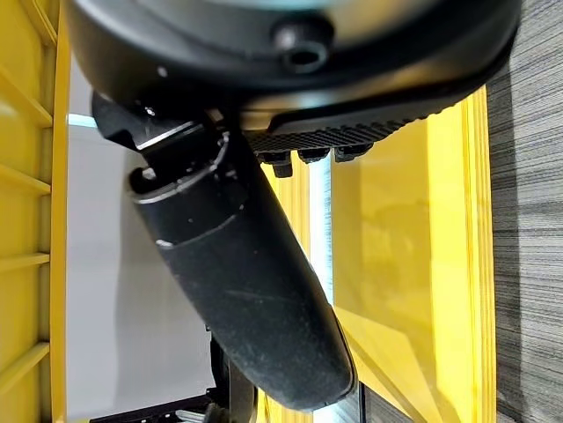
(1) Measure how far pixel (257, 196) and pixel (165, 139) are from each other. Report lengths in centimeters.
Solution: Close to 2.6 cm.
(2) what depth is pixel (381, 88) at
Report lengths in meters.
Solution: Looks like 0.065 m.
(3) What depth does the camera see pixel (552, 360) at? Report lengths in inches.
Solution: About 21.0 in from the camera.
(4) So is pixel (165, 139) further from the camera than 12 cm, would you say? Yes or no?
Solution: no
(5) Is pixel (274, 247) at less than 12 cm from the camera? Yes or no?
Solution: yes
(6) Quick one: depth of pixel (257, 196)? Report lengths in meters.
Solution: Looks like 0.071 m.
